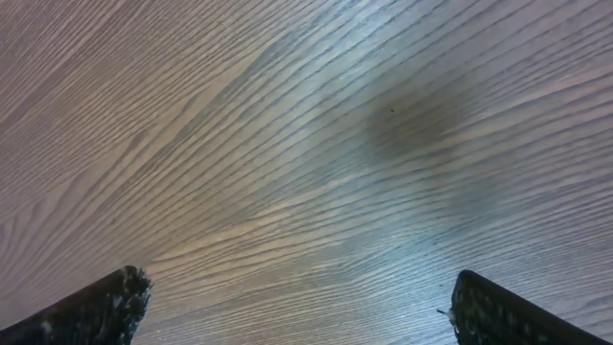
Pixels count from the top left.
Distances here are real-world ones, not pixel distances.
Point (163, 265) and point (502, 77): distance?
14.1 inches

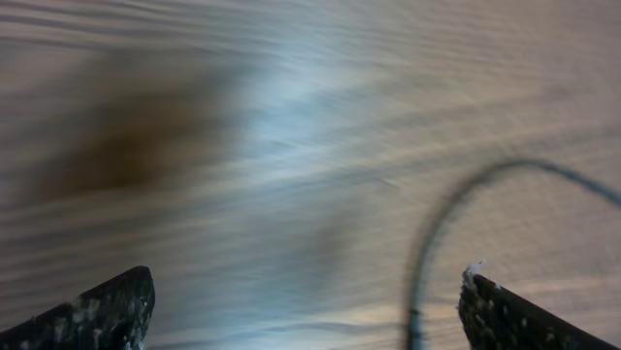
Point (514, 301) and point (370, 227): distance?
3.6 inches

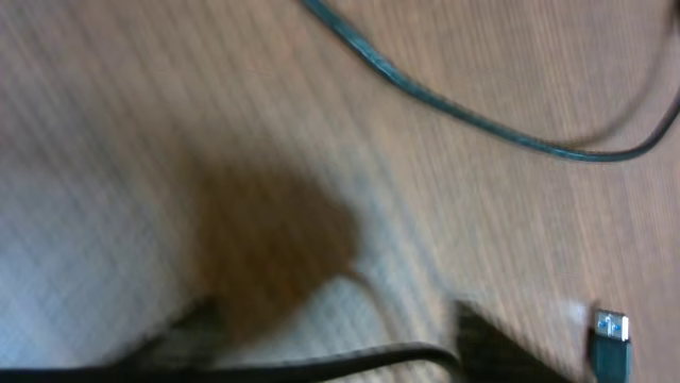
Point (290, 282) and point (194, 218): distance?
1.5 inches

